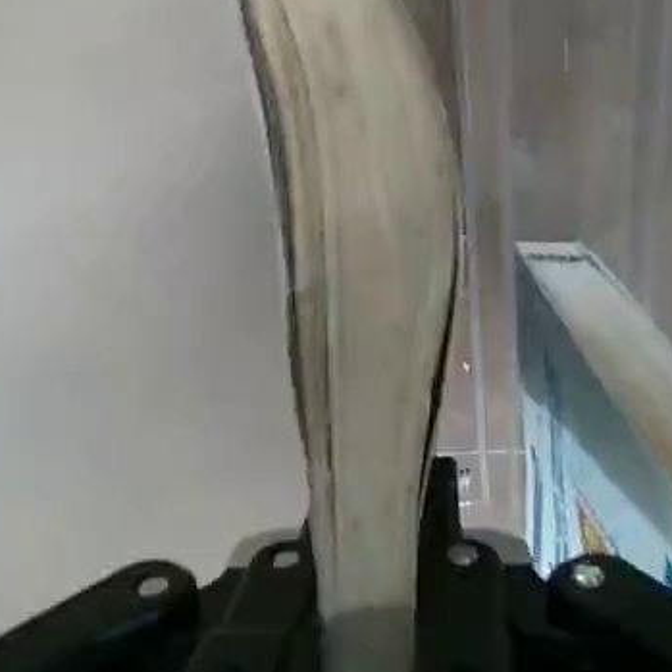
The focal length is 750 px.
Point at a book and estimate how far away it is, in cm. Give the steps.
Position in the image: (355, 126)
Opposite edges: (286, 263), (458, 237)
Size in the image = √((458 − 286)² + (263 − 237)²) = 174 px
Real size ≈ 2.9 cm
Depth = focal length × real size ÷ size in the image = 750 × 2.9 ÷ 174 = 12.5 cm
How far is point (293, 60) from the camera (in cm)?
11.7
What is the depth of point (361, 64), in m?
0.120
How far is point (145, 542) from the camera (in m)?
0.430
